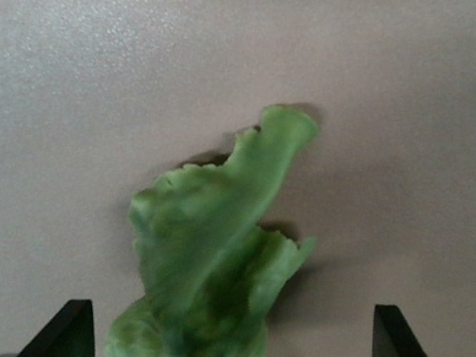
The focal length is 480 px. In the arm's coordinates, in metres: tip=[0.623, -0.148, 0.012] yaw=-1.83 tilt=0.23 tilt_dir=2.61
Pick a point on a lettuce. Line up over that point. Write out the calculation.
Lettuce: pixel (212, 290)
Spot straight below the gripper: (234, 327)
Error right in the image ≈ -0.005 m
Error up in the image ≈ 0.019 m
Image right, in the arm's axes = (cos(yaw), sin(yaw)) = (cos(-1.83), sin(-1.83)) = (-0.256, -0.967)
Image up, in the arm's axes = (-sin(yaw), cos(yaw)) = (0.967, -0.256)
Move = error right × image right + error up × image up = -0.005 × (-0.256, -0.967) + 0.019 × (0.967, -0.256) = (0.020, 0.000) m
Goal = tip + move = (0.623, -0.148) + (0.020, 0.000) = (0.643, -0.148) m
Length of the move = √(0.020² + 0.000²) = 0.02000 m
Already lined up (within 0.02 m)? 0.02000 ≥ 0.02, so no
